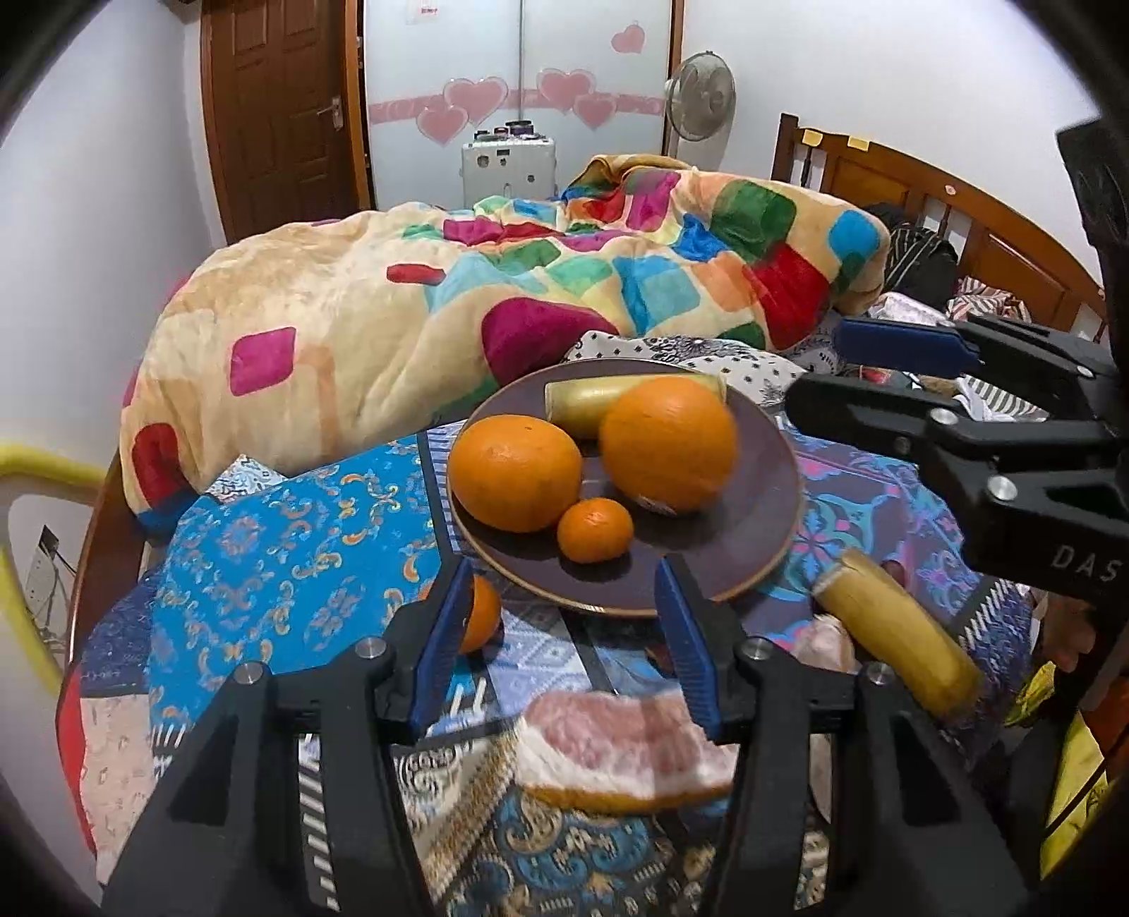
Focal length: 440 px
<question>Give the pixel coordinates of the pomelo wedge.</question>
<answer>622,755</answer>
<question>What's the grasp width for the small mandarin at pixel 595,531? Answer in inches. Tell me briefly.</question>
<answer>1.3 inches wide.</answer>
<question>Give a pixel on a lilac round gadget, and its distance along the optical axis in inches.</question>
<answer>There isn't a lilac round gadget in this view.</answer>
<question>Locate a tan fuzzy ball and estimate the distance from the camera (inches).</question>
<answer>I don't see a tan fuzzy ball.</answer>
